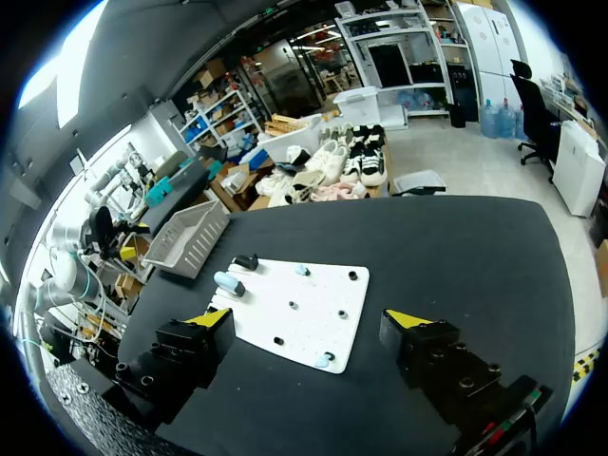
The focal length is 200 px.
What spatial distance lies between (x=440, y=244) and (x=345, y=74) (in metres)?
5.897

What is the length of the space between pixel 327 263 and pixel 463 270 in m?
0.222

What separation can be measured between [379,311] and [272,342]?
0.162 meters

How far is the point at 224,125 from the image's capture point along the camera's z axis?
128.25 inches

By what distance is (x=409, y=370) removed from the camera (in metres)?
0.064

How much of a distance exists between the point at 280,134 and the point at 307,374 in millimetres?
1400

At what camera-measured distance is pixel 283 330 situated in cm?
27.5

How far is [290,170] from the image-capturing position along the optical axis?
1.034m

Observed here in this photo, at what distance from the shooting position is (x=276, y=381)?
231mm

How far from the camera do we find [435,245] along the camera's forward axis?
0.885ft

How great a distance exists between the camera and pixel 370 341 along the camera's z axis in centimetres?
22.4

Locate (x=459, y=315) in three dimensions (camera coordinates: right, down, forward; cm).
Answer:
(19.4, 9.9, 18.9)

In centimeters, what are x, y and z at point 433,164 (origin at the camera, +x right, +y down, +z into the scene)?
(118.4, -69.8, 153.4)

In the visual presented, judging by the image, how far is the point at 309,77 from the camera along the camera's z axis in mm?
3464

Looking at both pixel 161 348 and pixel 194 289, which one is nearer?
pixel 161 348

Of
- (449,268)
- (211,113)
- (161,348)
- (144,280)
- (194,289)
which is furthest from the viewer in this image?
(211,113)

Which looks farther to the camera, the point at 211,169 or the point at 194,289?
the point at 211,169

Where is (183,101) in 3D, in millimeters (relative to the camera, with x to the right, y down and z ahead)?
(-3026, -3346, 3308)

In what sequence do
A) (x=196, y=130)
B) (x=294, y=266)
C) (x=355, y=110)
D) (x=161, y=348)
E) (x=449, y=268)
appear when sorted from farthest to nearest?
(x=196, y=130) → (x=355, y=110) → (x=294, y=266) → (x=449, y=268) → (x=161, y=348)

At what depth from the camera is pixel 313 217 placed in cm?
43.5

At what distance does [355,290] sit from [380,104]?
10.346 feet

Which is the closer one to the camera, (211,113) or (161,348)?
(161,348)

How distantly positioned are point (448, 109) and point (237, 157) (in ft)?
11.581
